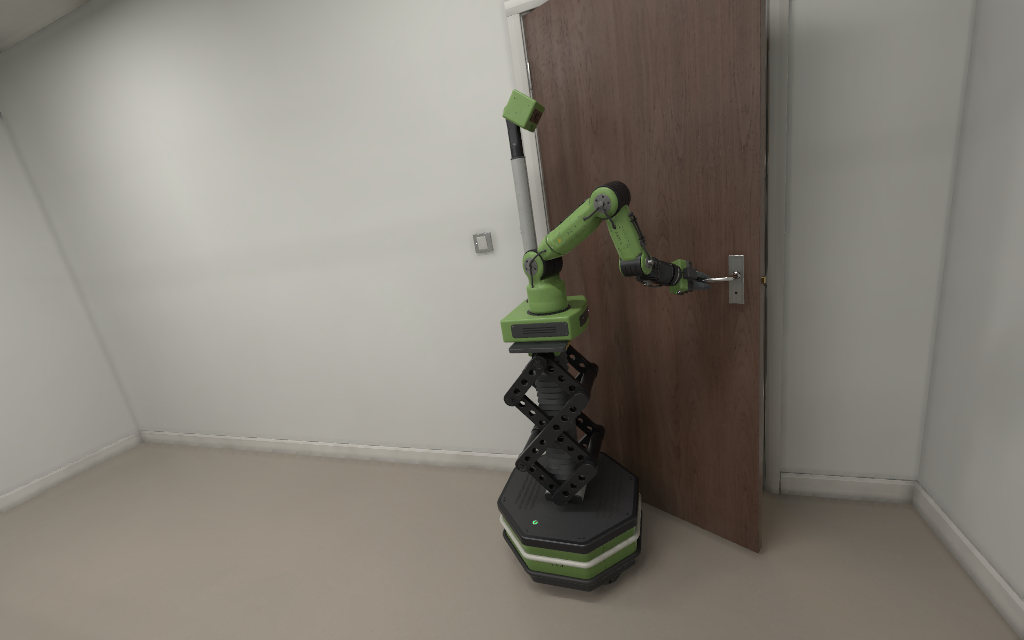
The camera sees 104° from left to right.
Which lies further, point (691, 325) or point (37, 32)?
point (37, 32)

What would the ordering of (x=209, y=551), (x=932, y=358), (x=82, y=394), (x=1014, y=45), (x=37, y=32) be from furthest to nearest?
(x=82, y=394) → (x=37, y=32) → (x=209, y=551) → (x=932, y=358) → (x=1014, y=45)

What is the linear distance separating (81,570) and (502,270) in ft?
8.005

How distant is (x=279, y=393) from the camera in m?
2.550

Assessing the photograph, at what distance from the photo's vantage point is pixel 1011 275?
1067 mm

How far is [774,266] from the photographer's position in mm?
1462

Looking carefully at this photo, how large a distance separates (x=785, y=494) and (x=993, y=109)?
144.0cm

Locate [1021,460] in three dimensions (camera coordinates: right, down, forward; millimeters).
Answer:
(1350, 372, 1070)

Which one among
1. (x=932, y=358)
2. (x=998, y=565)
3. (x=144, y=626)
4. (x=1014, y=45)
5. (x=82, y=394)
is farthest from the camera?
(x=82, y=394)

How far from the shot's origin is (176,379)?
112.53 inches

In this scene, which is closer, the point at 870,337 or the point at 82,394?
the point at 870,337

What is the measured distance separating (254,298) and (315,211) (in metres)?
0.741

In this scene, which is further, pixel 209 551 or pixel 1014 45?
pixel 209 551

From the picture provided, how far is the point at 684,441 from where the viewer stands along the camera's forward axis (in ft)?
5.004

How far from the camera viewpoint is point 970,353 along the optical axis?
48.29 inches

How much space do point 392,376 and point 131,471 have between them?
7.130 feet

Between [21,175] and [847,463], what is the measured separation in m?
4.951

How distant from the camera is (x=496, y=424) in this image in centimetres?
208.2

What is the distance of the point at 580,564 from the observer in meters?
1.326

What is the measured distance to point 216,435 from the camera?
2.892 m

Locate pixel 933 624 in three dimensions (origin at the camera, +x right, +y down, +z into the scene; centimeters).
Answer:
(120.2, 86.8, 115.2)

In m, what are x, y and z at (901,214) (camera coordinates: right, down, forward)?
(1.268, -0.343, 1.315)

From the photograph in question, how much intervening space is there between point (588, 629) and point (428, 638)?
0.527 m
